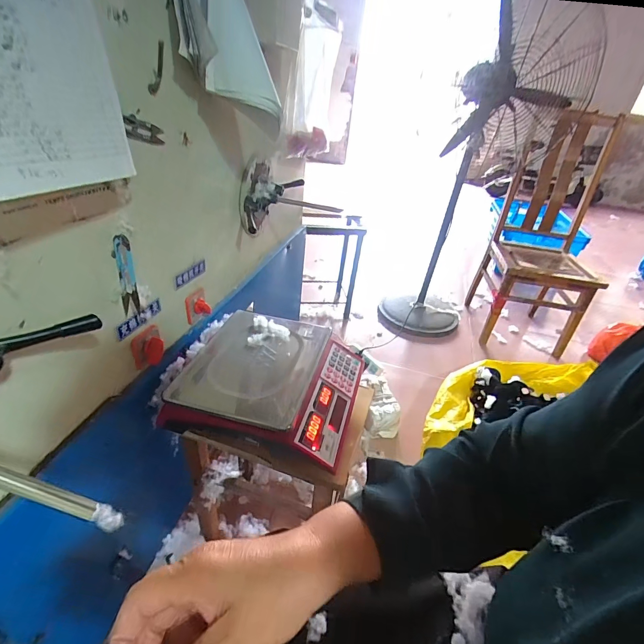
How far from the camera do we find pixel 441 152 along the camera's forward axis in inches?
56.23

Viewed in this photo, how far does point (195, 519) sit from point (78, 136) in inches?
35.34

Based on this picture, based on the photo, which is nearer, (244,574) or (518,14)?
(244,574)

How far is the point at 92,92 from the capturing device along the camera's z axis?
1.216 feet

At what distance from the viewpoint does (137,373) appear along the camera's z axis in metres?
0.595

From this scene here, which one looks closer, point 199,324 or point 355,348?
point 199,324

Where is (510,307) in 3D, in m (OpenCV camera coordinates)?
(1.061, -0.084, 2.016)

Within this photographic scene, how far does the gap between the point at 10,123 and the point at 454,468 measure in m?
0.475

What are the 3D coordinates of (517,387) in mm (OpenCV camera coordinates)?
(708, 238, 1295)

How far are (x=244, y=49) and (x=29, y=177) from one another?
1.242 ft

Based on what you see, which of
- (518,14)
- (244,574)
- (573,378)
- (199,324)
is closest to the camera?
(244,574)

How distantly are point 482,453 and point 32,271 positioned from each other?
1.598 feet

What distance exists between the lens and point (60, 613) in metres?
0.557

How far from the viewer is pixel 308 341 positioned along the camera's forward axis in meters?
0.739

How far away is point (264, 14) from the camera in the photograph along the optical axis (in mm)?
682

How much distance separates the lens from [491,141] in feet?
4.712

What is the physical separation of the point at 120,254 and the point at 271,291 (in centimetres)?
133.5

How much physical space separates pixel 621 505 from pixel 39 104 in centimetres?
51.8

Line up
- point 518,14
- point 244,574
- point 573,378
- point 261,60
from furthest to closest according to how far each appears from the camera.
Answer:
point 573,378, point 518,14, point 261,60, point 244,574

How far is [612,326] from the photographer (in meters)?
1.666

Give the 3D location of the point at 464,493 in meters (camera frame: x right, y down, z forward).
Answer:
(0.114, 0.137, 0.285)

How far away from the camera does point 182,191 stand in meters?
0.593

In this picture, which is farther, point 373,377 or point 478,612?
point 373,377
